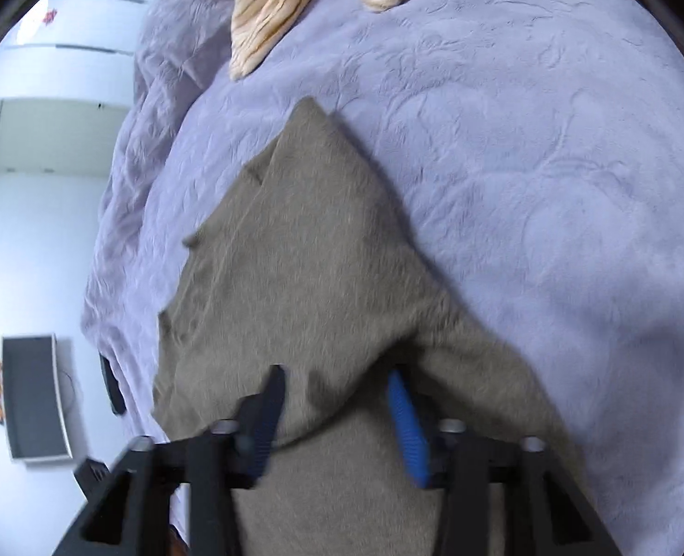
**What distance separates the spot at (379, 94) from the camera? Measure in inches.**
6.2

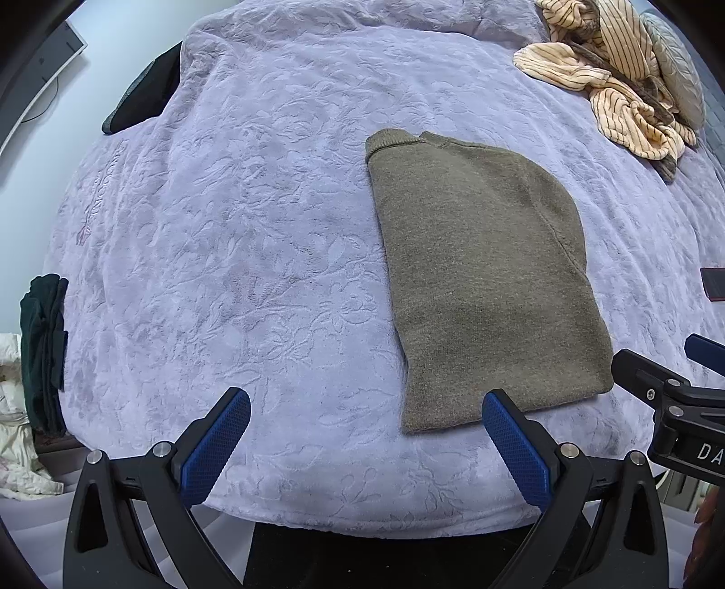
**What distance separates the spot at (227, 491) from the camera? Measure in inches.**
8.2

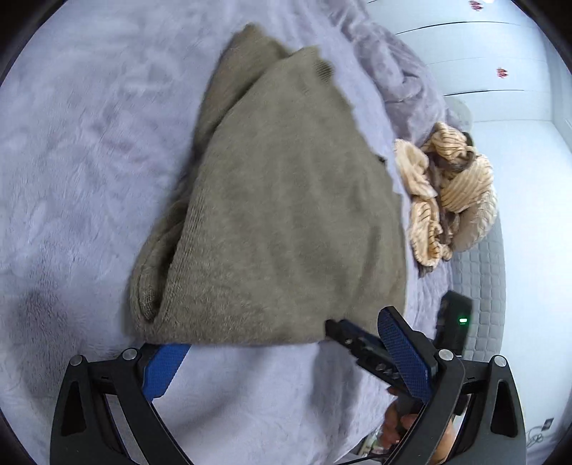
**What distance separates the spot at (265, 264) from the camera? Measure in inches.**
5.5

